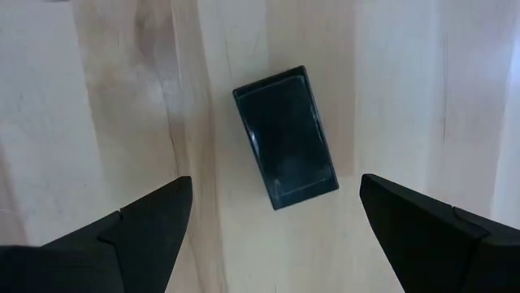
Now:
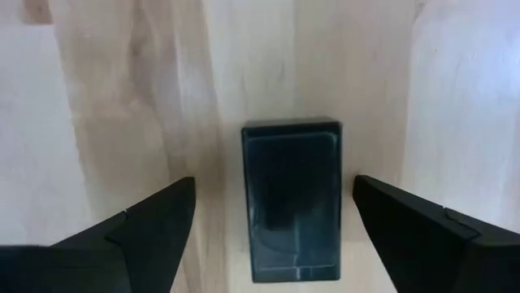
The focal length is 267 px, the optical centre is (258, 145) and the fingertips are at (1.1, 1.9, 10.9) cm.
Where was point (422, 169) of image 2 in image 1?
[370, 101]
